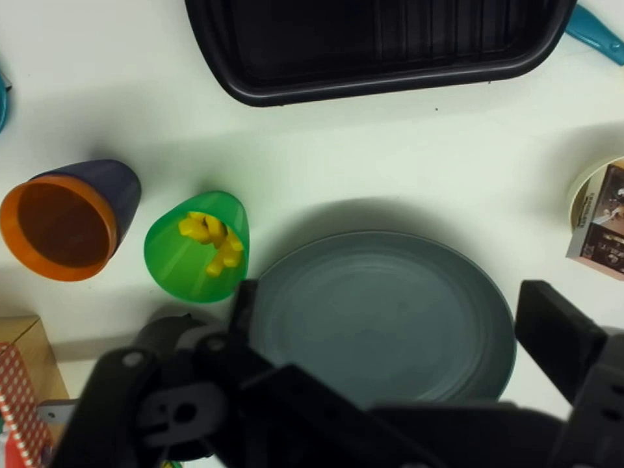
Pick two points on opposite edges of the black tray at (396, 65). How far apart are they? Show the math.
Physical size: about 23.8 cm
Opposite edges: (202, 53), (550, 53)
Size in pixels = 550 - 202 = 348 px
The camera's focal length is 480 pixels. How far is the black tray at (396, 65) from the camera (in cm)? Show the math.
Depth = focal length * physical size / size in pixels = 480 * 23.8 / 348 = 32.8 cm
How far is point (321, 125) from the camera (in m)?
0.379
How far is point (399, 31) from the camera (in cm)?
34.1
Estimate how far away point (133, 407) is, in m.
0.094
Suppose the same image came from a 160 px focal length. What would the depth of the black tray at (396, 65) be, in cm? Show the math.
Depth = focal length * physical size / size in pixels = 160 * 23.8 / 348 = 10.9 cm
